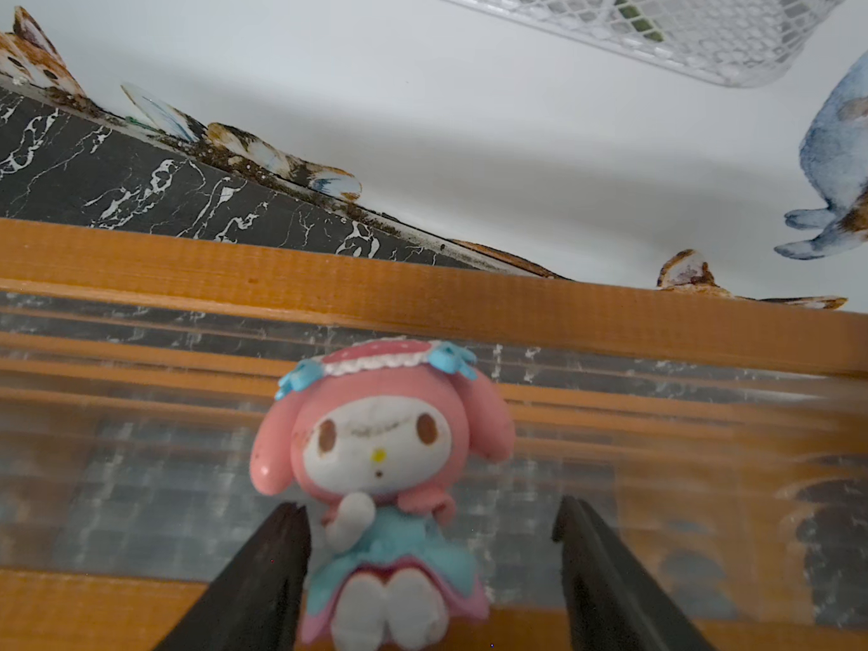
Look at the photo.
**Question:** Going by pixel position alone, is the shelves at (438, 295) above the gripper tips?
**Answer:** yes

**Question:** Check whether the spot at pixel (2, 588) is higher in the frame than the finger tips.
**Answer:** no

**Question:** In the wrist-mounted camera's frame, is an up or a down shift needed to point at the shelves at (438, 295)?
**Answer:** up

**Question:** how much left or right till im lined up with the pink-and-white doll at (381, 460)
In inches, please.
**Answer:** 0.4in to the left

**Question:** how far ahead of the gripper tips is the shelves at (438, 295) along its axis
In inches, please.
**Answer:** 2.2in

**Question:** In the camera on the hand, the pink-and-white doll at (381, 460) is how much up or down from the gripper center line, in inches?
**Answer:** 0.8in up

